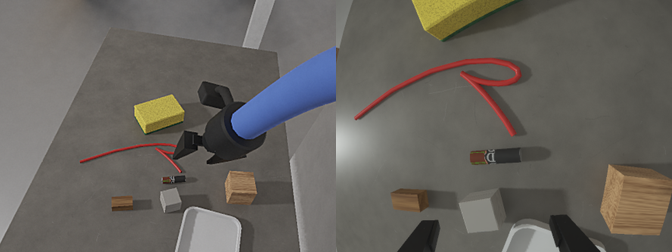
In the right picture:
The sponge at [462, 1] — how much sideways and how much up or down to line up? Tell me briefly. Approximately 2.7 cm to the left and 14.0 cm up.
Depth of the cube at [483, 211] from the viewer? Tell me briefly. Maybe 19.8 cm.
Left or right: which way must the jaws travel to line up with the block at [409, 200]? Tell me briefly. It's left for the block at [409, 200].
